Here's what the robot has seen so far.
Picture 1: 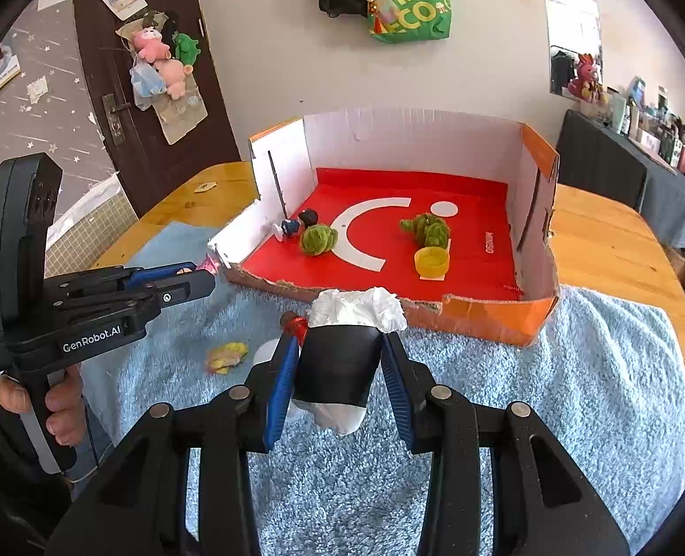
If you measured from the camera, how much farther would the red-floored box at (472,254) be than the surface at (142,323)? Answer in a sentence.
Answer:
My estimate is 12.7 centimetres.
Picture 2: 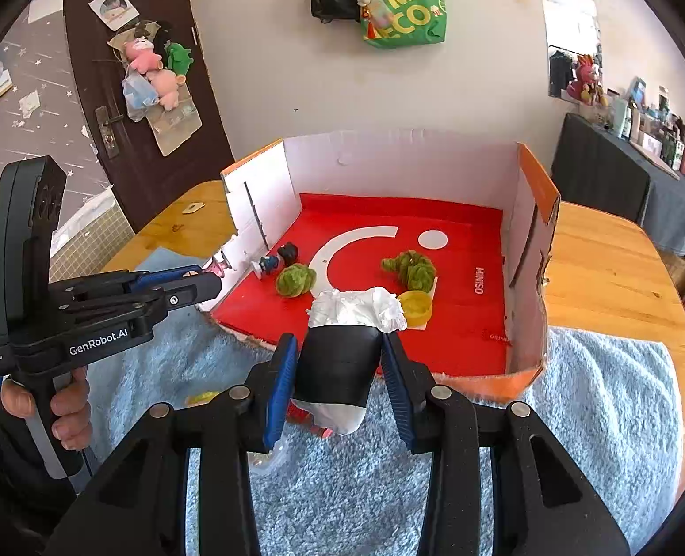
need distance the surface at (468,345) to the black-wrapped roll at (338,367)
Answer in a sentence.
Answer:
They're about 12.4 centimetres apart.
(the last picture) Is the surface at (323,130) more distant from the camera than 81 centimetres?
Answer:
Yes
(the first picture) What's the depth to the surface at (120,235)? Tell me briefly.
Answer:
Close to 89.1 centimetres.
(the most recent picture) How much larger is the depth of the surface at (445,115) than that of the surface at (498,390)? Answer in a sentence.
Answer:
The gap is 86.5 centimetres.
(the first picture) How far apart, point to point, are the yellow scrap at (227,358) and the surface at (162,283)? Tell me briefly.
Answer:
Best guess: 7.3 centimetres.
